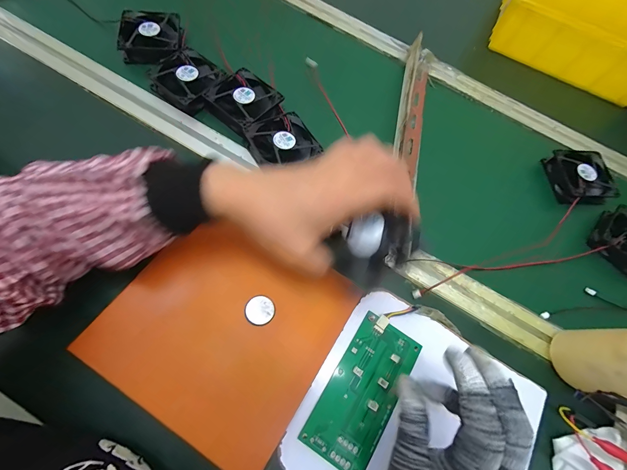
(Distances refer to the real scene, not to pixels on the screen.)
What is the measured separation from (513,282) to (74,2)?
2.714ft

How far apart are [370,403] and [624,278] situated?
0.397 m

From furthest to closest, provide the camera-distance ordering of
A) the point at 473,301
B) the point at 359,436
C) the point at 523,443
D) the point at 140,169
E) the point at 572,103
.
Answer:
the point at 572,103
the point at 473,301
the point at 359,436
the point at 140,169
the point at 523,443

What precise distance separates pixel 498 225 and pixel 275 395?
0.437m

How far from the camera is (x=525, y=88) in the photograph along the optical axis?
0.624m

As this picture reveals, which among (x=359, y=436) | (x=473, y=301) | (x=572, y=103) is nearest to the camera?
(x=359, y=436)

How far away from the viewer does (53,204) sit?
0.212 m

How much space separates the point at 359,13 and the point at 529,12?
0.360 metres

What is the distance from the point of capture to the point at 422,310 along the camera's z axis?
0.316 meters

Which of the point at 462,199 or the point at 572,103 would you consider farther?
the point at 572,103

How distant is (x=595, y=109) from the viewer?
1.859 feet

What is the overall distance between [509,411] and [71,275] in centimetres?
35.6

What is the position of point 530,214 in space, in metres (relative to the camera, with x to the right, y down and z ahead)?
(0.342, -0.033, 0.467)

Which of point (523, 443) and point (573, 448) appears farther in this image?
point (573, 448)

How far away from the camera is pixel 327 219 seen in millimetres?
226

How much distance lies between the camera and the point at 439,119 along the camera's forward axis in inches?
20.22

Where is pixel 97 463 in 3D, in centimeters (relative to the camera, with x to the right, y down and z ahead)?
(-14.8, 15.7, 20.3)

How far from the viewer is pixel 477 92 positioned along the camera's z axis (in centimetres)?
50.2

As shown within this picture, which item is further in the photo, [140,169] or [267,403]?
[267,403]

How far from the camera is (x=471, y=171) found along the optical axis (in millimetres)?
517

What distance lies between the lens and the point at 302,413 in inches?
10.76

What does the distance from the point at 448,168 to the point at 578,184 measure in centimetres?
18.1

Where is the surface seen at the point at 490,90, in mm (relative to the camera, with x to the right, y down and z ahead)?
(305, -248, 509)
